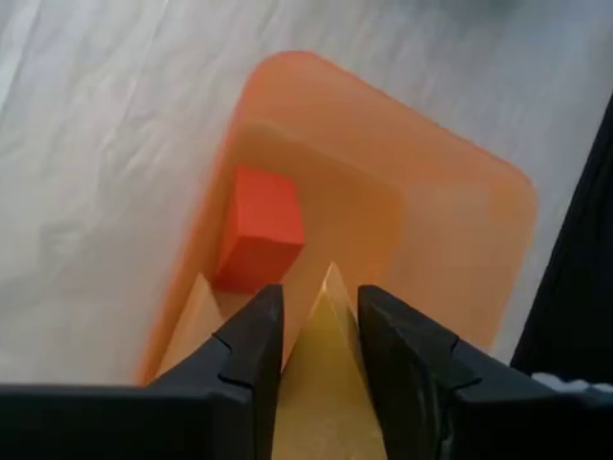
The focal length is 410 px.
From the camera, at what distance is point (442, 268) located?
0.817ft

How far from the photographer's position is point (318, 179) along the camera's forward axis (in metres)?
0.212

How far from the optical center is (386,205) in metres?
0.229

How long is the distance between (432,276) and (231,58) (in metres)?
0.162

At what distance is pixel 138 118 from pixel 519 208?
22.6 cm

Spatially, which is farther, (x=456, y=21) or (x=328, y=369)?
(x=456, y=21)

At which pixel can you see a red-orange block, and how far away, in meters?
(263, 230), 0.171 meters

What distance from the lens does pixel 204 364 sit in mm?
63

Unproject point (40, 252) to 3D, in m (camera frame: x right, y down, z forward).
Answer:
(-0.114, 0.010, 0.166)

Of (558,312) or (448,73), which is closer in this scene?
(448,73)

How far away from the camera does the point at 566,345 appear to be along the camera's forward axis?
11.27 inches

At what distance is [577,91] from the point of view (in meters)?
0.274

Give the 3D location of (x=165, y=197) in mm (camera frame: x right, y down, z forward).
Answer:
(-65, -15, 184)

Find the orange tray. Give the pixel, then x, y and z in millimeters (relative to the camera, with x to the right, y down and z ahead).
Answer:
[438, 217], at (75, -7, 244)

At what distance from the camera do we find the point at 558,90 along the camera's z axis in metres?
0.268

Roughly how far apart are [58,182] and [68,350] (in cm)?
7.5

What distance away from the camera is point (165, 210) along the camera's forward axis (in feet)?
0.605

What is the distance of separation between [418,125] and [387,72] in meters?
0.033

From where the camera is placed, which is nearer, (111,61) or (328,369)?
(328,369)

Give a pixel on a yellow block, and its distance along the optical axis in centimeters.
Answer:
[326,364], 8.9 centimeters
